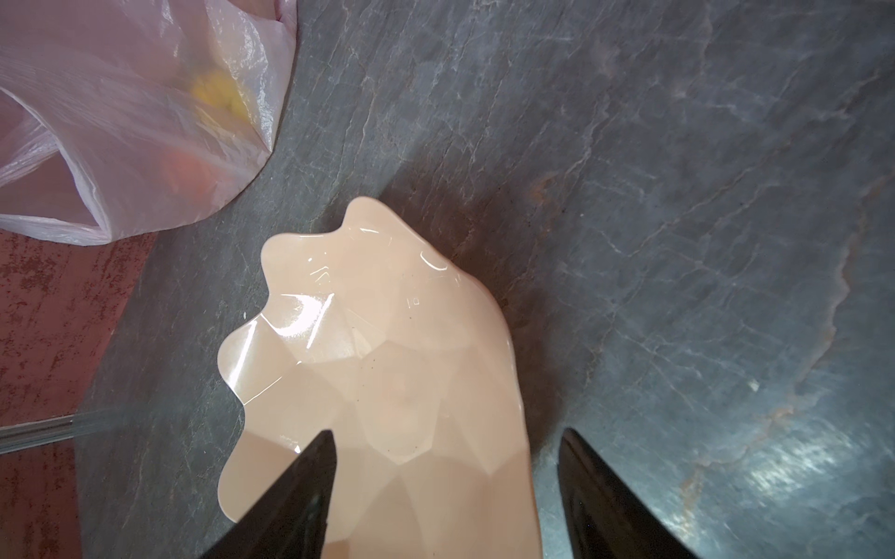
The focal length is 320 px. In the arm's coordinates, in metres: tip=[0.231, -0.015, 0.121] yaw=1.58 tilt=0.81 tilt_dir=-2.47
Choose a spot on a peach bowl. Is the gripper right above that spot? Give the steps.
Peach bowl: pixel (388, 338)
Where the gripper would land: (539, 385)
Gap right in the image ≈ -0.111 m
Gap up in the image ≈ 0.023 m
Image right, in the arm's axes = (cos(yaw), sin(yaw)) = (cos(1.58), sin(1.58)) = (-0.009, 1.000)
Image up, in the arm's axes = (-sin(yaw), cos(yaw)) = (-1.000, -0.009)
Move = gap right × image right + gap up × image up = -0.111 × (-0.009, 1.000) + 0.023 × (-1.000, -0.009) = (-0.022, -0.111) m
Goal = tip + move = (0.231, -0.015) + (-0.022, -0.111) = (0.209, -0.126) m
Distance to move = √((-0.022)² + (-0.111)²) = 0.113 m
Lined up (within 0.02 m)? 0.113 ≥ 0.02, so no
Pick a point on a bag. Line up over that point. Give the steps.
Bag: pixel (120, 120)
Where the gripper would land: (539, 385)
Gap right in the image ≈ -0.258 m
Gap up in the image ≈ 0.171 m
Image right, in the arm's axes = (cos(yaw), sin(yaw)) = (cos(1.58), sin(1.58)) = (-0.009, 1.000)
Image up, in the arm's axes = (-sin(yaw), cos(yaw)) = (-1.000, -0.009)
Move = gap right × image right + gap up × image up = -0.258 × (-0.009, 1.000) + 0.171 × (-1.000, -0.009) = (-0.169, -0.260) m
Goal = tip + move = (0.231, -0.015) + (-0.169, -0.260) = (0.062, -0.275) m
Distance to move = √((-0.169)² + (-0.260)²) = 0.310 m
Lined up before moving (within 0.02 m)? 0.310 ≥ 0.02, so no
